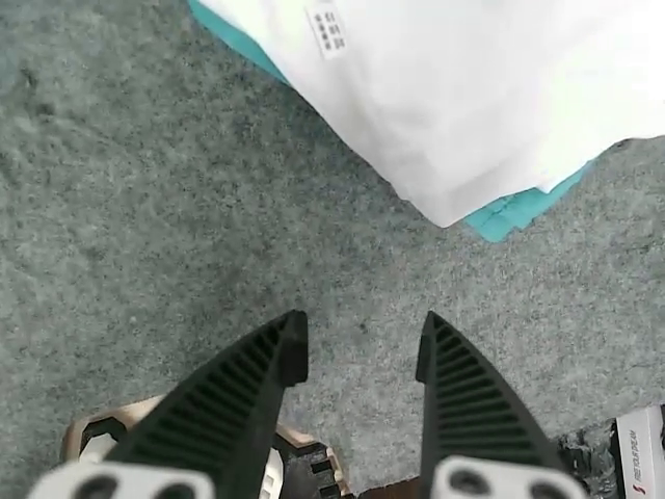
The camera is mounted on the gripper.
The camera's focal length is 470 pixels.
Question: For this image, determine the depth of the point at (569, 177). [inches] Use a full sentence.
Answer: From the viewpoint of this photo, the point at (569, 177) is 6.7 in away.

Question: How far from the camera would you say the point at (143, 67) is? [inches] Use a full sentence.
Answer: The estimated depth of the point at (143, 67) from the camera is 8.0 in.

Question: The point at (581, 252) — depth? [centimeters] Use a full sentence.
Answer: From the lens, the point at (581, 252) is about 24.5 cm away.

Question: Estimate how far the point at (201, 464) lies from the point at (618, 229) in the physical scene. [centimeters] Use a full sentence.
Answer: From the point at (618, 229) to the point at (201, 464) it is 23.9 cm.

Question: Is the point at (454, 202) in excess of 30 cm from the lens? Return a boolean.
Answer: False

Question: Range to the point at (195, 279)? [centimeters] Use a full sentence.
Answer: In camera coordinates, the point at (195, 279) has a depth of 22.7 cm.

